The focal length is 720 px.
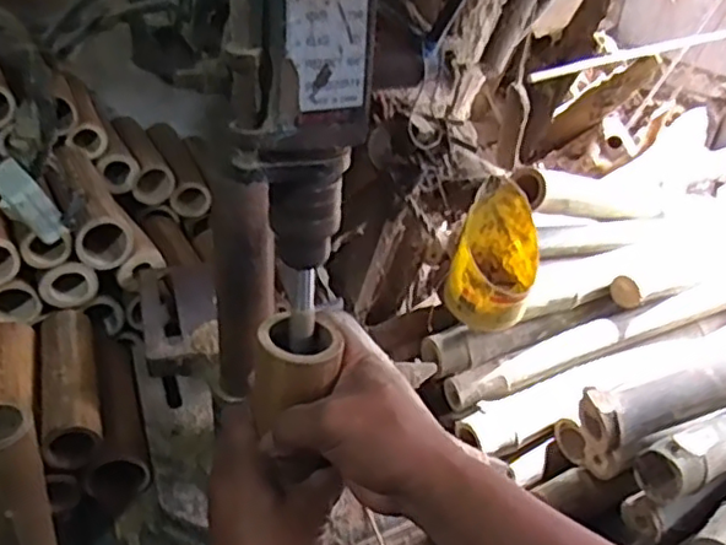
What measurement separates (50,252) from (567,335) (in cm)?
65.8

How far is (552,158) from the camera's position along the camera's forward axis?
1.550 m

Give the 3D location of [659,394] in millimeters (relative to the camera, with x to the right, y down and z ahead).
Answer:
(332, 137, 811)

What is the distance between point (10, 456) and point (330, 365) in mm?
249

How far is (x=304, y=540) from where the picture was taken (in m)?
0.447

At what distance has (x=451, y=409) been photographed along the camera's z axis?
94.1 centimetres

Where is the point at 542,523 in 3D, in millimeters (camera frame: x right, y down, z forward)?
(99, 138, 398)

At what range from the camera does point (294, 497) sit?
0.457 metres

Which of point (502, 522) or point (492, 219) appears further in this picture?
point (492, 219)

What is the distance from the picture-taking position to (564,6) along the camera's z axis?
1.360 m

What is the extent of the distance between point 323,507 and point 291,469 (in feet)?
0.107

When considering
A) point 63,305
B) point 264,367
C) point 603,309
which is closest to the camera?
point 264,367

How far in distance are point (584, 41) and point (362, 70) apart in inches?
47.89

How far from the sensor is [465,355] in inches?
36.97

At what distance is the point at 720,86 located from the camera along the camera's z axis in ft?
6.599

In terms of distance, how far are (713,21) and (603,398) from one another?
4.696 ft

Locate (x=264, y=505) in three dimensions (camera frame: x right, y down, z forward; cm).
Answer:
(-6.1, 14.4, 44.8)

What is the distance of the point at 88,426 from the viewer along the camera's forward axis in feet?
2.041

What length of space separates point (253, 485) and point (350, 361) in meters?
0.099

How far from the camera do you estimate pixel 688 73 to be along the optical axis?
6.381ft

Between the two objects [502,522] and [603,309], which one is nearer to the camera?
[502,522]

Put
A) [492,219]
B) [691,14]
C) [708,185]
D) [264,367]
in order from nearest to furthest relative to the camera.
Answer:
[264,367] → [492,219] → [708,185] → [691,14]

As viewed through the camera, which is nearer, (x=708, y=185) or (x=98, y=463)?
(x=98, y=463)
